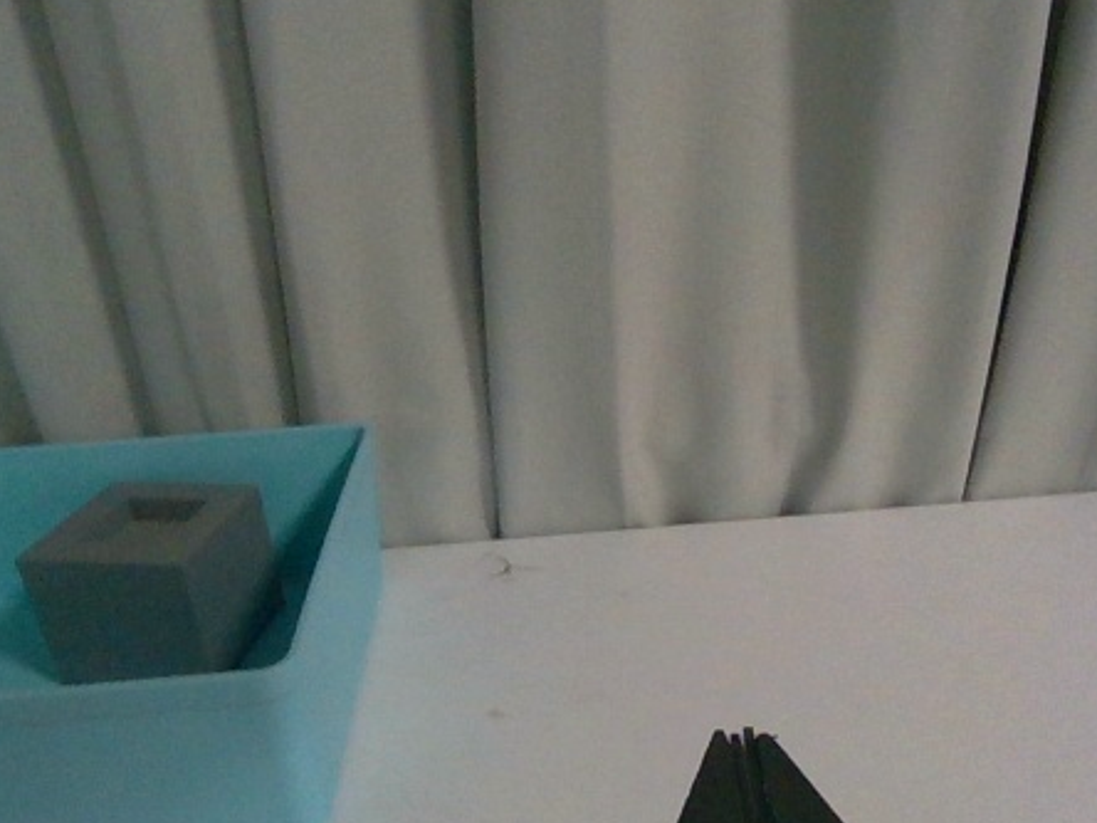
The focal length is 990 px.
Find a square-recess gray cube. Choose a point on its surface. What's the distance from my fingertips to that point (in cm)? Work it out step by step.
Where the fingertips would meet: pixel (701, 754), depth ≈ 10.0 cm
Square-recess gray cube: pixel (154, 584), depth ≈ 48.9 cm
Ahead = object depth − fingertip depth = 48.9 − 10.0 = 38.9 cm
Right of the fingertips ≈ -24.2 cm
Down from the fingertips ≈ 0.3 cm
Distance = √(ahead² + right² + down²) = √(38.9² + (-24.2)² + 0.3²) = 45.8 cm
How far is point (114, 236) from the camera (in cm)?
52.6
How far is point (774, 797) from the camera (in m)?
0.086
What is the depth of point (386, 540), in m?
0.663
